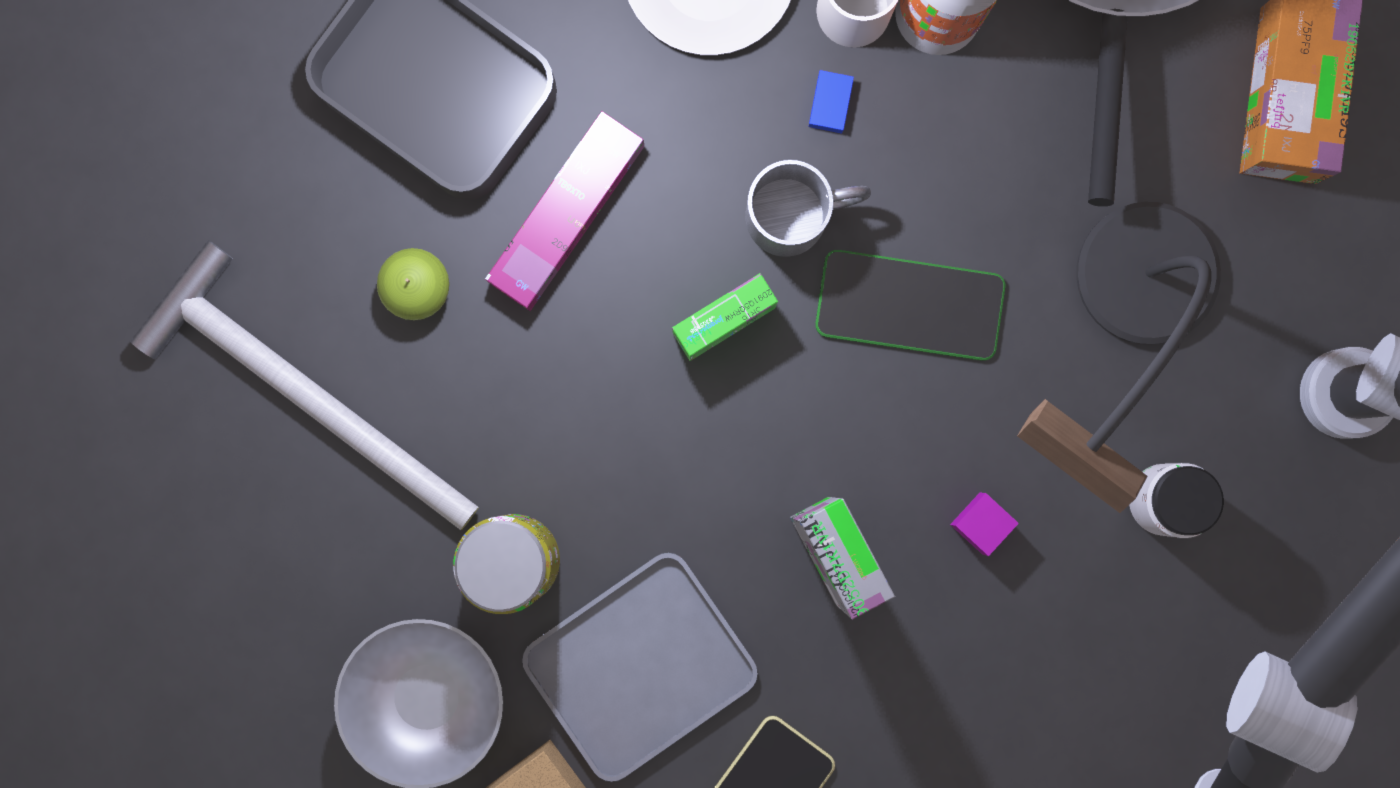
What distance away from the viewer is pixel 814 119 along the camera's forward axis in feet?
5.786

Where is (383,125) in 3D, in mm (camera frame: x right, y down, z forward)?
(-277, -235, 1778)

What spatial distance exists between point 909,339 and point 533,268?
1.088 ft

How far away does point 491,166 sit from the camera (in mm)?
1726

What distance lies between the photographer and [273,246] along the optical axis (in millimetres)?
1776

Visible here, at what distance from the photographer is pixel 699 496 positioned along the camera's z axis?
5.800 ft

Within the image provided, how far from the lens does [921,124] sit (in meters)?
1.782

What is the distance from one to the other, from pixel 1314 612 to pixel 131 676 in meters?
1.029

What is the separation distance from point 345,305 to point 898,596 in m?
0.545

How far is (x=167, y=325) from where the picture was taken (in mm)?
1748

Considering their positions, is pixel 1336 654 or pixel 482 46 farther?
pixel 482 46

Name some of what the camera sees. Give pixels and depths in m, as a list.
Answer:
- jar (506, 563): 1.627 m

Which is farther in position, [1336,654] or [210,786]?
[210,786]

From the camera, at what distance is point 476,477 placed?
1.768 meters

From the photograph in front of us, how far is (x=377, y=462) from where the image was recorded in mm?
1747

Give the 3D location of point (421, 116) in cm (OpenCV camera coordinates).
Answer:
(-24.4, -24.3, 177.8)

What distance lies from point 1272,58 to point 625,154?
55.6 cm
